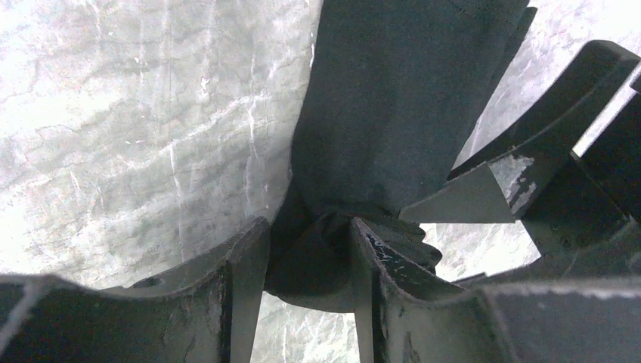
**Question:** From the tips of the fingers, how far forward along the approach axis is the black cloth at column 413, row 60? Round it.
**Answer:** 6 centimetres

**Question:** Quick one: lateral offset from the jaws to the black cloth at column 413, row 60? Round it.
**Answer:** right 5 centimetres

